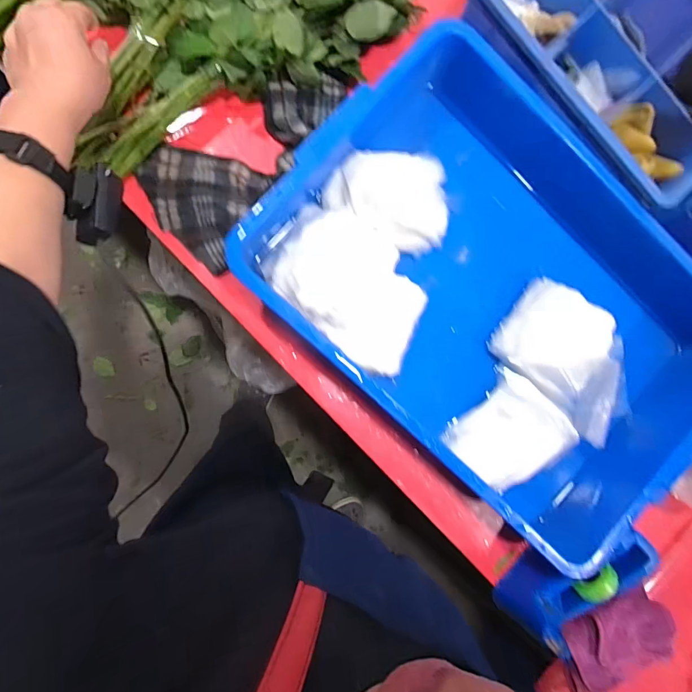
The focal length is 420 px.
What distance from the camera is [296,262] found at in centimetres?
50.1

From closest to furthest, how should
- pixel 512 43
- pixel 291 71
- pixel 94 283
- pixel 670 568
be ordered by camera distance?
1. pixel 512 43
2. pixel 291 71
3. pixel 670 568
4. pixel 94 283

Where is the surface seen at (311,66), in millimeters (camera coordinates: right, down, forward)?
(-45, -365, 553)

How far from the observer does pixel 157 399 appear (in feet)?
4.351

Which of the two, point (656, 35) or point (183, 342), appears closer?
point (656, 35)

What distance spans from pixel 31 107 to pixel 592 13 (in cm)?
61.9

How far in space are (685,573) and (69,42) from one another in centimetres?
106.0

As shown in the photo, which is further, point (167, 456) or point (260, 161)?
point (167, 456)

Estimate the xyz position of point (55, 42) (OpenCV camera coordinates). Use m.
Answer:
(-0.249, -0.259, 0.362)

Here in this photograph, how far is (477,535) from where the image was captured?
24.80 inches

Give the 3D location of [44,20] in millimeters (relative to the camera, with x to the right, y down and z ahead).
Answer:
(-256, -277, 360)

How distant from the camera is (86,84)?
0.372 metres

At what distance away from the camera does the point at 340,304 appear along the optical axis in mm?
520

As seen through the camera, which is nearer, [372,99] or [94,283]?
[372,99]

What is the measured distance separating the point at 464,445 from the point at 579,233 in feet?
1.171

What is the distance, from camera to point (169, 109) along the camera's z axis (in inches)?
20.39

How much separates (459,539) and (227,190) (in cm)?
59.8

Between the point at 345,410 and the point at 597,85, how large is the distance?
546 millimetres

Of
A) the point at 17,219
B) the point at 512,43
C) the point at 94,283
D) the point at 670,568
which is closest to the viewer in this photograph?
the point at 17,219

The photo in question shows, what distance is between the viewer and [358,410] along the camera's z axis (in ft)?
2.002

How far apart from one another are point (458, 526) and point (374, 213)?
46.6cm

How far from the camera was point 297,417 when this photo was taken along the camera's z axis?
1.386 metres

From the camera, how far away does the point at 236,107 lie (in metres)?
0.578
